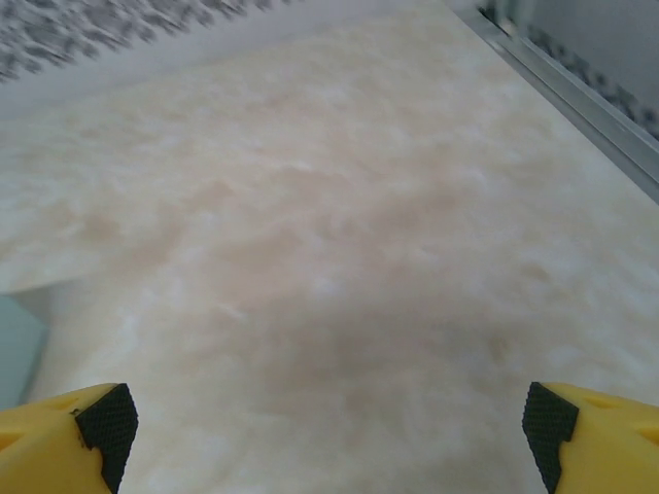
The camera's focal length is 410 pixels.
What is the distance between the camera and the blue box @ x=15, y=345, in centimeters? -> about 21.3 cm
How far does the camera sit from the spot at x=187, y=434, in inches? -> about 7.3 in
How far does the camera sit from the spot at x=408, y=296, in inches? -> about 8.2 in
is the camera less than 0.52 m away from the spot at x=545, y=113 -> yes
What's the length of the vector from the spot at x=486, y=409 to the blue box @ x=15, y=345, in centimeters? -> about 23.7 cm
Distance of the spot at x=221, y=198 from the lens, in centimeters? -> about 28.4 cm
